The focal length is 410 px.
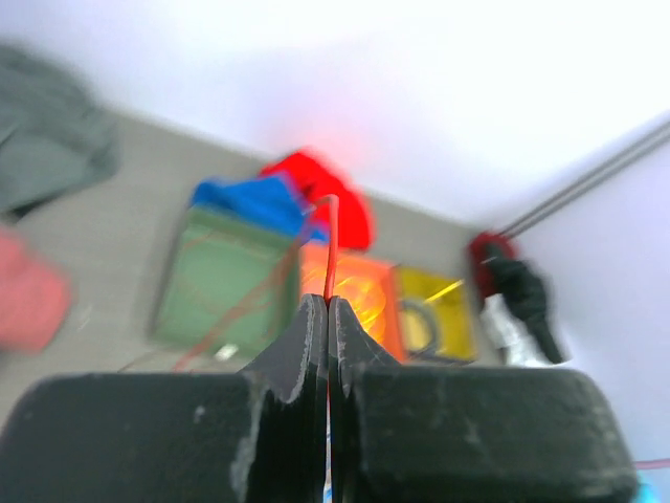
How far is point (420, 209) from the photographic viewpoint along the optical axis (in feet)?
3.247

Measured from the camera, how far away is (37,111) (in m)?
0.544

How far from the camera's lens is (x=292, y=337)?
0.326ft

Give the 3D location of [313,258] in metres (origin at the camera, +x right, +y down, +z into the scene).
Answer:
(-0.039, 0.008, 0.709)

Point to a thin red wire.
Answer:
(331, 246)

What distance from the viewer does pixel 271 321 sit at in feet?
2.087

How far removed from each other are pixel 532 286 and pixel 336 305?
77.6 centimetres

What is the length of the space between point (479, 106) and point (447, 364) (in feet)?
1.539

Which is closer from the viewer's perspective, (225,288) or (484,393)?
(484,393)

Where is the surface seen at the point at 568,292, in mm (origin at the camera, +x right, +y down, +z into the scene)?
(520, 88, 912)

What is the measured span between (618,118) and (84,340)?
38.23 inches

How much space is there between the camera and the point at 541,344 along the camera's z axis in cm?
79.6

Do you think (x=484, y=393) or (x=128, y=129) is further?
(x=128, y=129)

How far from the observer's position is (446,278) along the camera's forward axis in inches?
32.60

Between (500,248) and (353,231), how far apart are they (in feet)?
1.306

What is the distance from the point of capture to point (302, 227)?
0.694m

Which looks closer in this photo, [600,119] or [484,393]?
[484,393]

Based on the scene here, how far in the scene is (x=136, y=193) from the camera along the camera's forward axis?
626 millimetres
